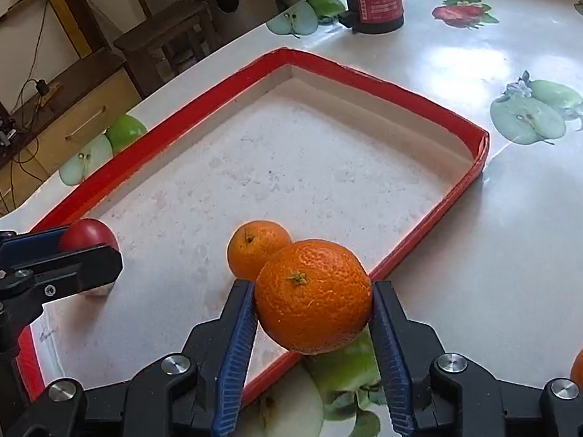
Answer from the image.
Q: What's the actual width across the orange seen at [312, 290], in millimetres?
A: Roughly 34 mm.
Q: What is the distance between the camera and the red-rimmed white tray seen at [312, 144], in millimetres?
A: Roughly 276 mm.
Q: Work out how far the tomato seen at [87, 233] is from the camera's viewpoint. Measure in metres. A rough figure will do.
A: Roughly 0.16 m.
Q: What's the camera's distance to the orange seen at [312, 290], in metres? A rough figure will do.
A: Roughly 0.11 m.
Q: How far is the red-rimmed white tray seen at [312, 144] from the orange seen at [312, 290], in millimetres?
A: Roughly 180 mm.
